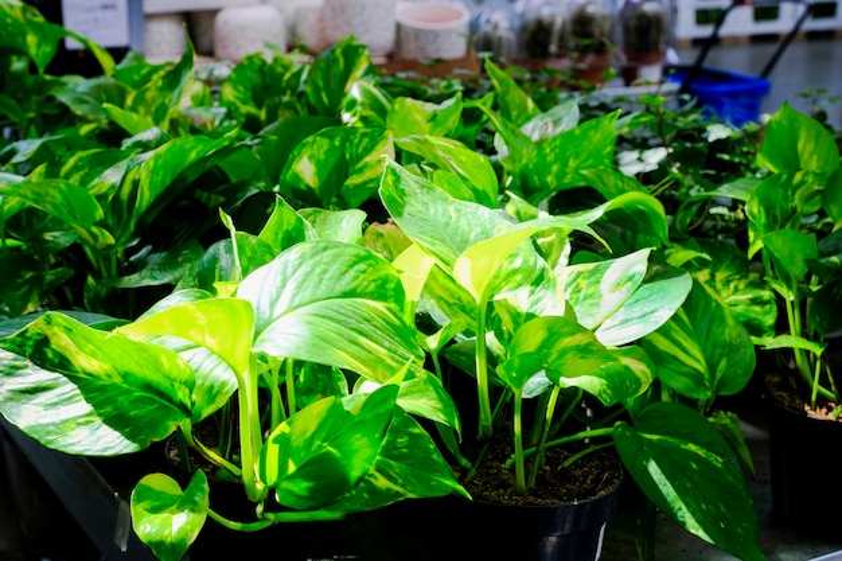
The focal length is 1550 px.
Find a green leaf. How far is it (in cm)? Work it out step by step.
Location: (332, 310)
Edges: (245, 279), (423, 353)
Span in the image = sqrt((423 - 245)^2 + (353 - 279)^2) = 193 px
Real span ≈ 11.9 cm
Distance = focal length * real span / span in the image = 1550 * 11.9 / 193 = 95.6 cm
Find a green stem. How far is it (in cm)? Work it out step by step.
Location: (249, 432)
Edges: (252, 359), (253, 501)
Span in the image = sqrt((253 - 252)^2 + (501 - 359)^2) = 142 px
Real span ≈ 9.0 cm
Distance = focal length * real span / span in the image = 1550 * 9.0 / 142 = 98.2 cm
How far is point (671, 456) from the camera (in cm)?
107.8
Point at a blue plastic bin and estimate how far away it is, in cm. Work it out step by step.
Location: (725, 93)
Edges: (666, 74), (760, 102)
Span in the image = sqrt((760 - 666)^2 + (102 - 74)^2) = 98 px
Real span ≈ 23.4 cm
Distance = focal length * real span / span in the image = 1550 * 23.4 / 98 = 370.1 cm
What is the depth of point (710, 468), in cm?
107.2
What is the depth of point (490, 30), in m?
3.916
